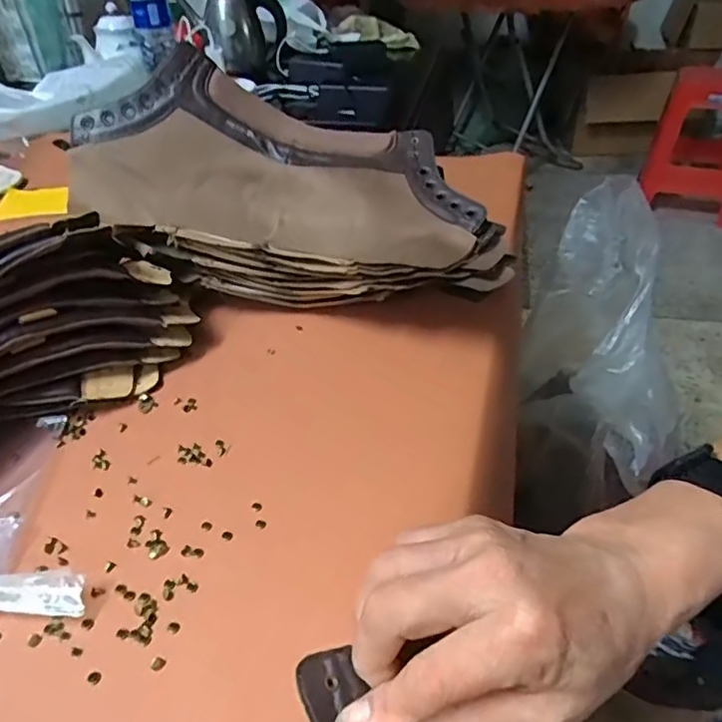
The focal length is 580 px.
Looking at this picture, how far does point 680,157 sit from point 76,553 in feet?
5.837

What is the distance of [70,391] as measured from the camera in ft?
1.319

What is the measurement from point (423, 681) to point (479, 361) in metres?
0.272

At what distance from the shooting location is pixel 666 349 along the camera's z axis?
1.500 metres

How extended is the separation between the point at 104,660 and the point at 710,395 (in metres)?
1.462

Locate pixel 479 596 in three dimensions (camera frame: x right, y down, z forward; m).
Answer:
(0.042, 0.085, 0.208)

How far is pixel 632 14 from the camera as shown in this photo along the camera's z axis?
145.7cm

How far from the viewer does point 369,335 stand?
0.451 m

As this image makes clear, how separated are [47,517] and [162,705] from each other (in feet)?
0.466

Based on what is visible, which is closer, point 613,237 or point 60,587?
point 60,587

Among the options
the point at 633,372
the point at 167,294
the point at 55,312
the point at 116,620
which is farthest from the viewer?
the point at 633,372

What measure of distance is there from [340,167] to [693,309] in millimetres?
1428

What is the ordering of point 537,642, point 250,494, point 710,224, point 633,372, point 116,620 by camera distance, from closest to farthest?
point 537,642
point 116,620
point 250,494
point 633,372
point 710,224

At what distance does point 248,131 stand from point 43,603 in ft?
1.187

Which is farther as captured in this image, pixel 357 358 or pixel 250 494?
pixel 357 358

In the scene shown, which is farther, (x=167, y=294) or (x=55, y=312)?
(x=167, y=294)

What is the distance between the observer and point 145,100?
0.443 meters

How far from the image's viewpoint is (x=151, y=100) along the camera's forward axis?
444 mm

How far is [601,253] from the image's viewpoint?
777 millimetres

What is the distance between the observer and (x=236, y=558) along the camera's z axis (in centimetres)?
31.7

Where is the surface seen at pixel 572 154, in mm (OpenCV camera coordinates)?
(674, -659, 1843)

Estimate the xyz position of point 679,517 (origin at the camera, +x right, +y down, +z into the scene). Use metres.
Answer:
(0.139, 0.068, 0.254)

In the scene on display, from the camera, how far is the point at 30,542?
33.1cm
